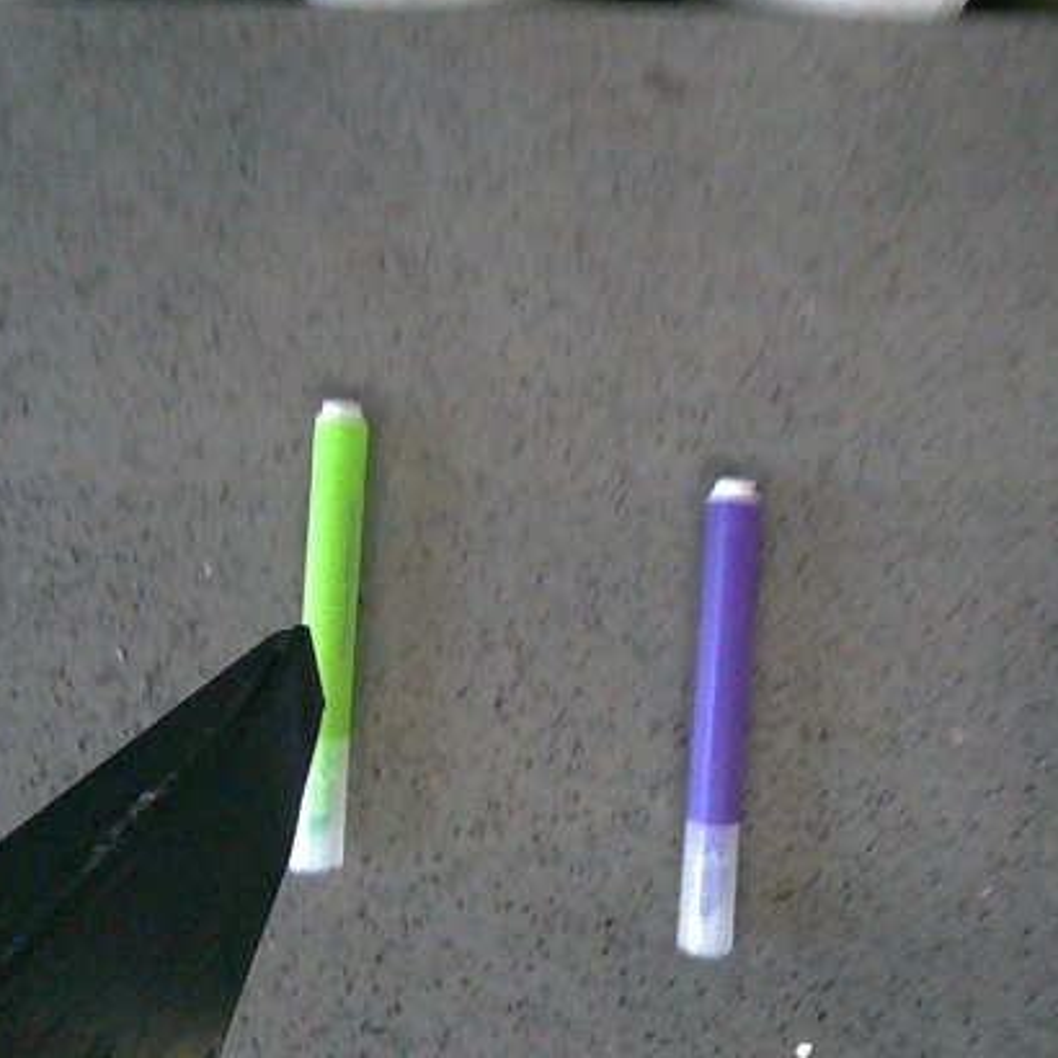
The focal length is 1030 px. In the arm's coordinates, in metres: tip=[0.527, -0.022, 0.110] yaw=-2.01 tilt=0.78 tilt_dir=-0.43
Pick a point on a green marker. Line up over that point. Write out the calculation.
Green marker: pixel (341, 427)
Going straight down, the gripper lands at: (655, 701)
Gap right in the image: about -0.092 m
Gap up in the image: about 0.075 m
Image right, in the arm's axes = (cos(yaw), sin(yaw)) = (cos(-2.01), sin(-2.01)) = (-0.425, -0.905)
Image up, in the arm's axes = (-sin(yaw), cos(yaw)) = (0.905, -0.425)
Move = gap right * image right + gap up * image up = -0.092 * (-0.425, -0.905) + 0.075 * (0.905, -0.425) = (0.107, 0.051) m
New position = tip + move = (0.527, -0.022) + (0.107, 0.051) = (0.634, 0.029) m
Length of the move = sqrt(0.107^2 + 0.051^2) = 0.119 m
Lined up before moving (within 0.02 m)? 0.119 >= 0.02, so no
